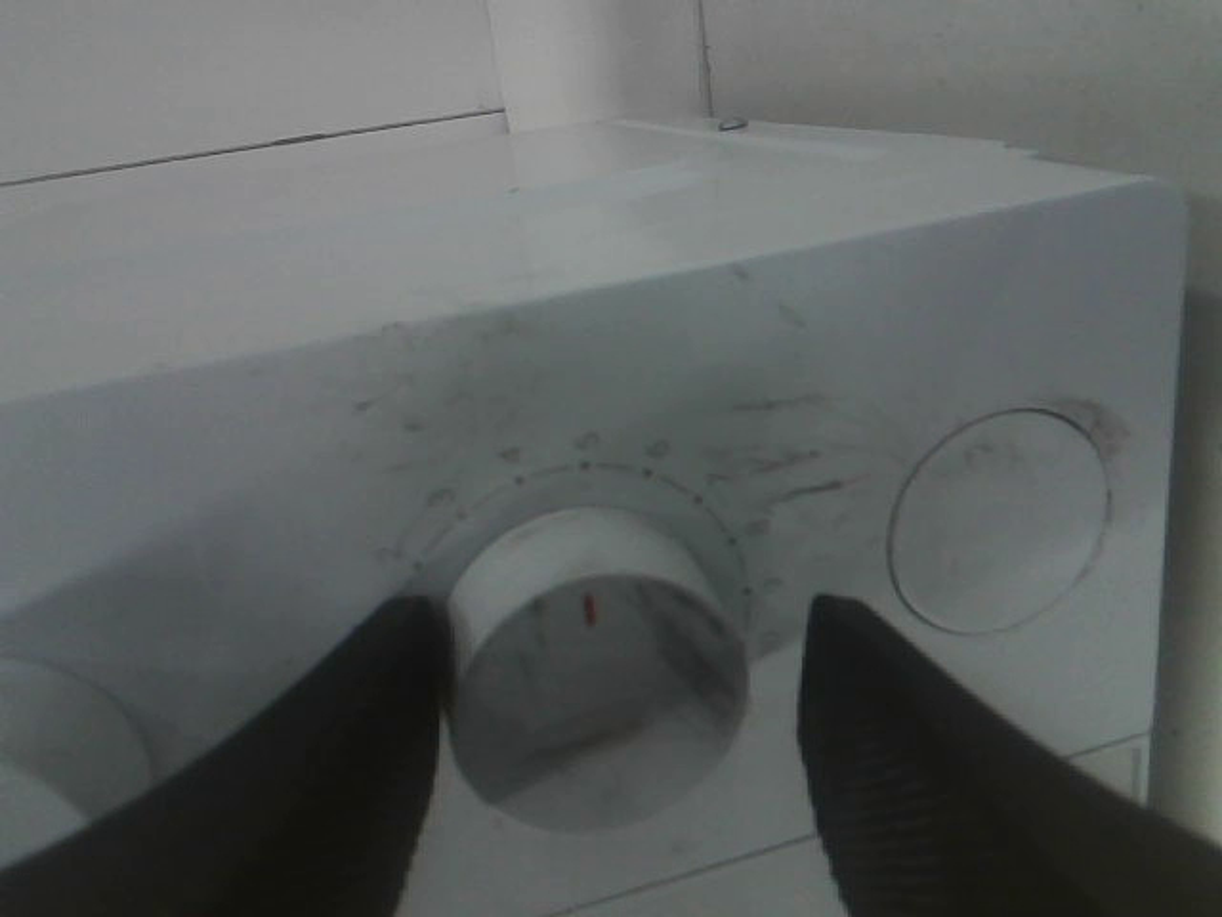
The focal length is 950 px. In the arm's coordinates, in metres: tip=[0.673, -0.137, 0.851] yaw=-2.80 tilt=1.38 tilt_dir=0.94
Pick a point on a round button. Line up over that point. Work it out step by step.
Round button: pixel (997, 516)
Where the gripper would land: (612, 669)
Gap right in the picture ≈ -0.011 m (measured parallel to the ground, though from here the point appears right of the landing spot)
Gap up in the picture ≈ -0.002 m
Picture right, in the arm's axes = (cos(yaw), sin(yaw)) = (cos(-2.80), sin(-2.80)) = (-0.942, -0.335)
Picture up, in the arm's axes = (-sin(yaw), cos(yaw)) = (0.335, -0.942)
Move = gap right × picture right + gap up × picture up = -0.011 × (-0.942, -0.335) + (-0.002) × (0.335, -0.942) = (0.010, 0.006) m
Goal = tip + move = (0.673, -0.137) + (0.010, 0.006) = (0.683, -0.131) m
Distance to move = √(0.010² + 0.006²) = 0.012 m
Lined up to begin with (within 0.02 m)? 0.012 < 0.02, so yes
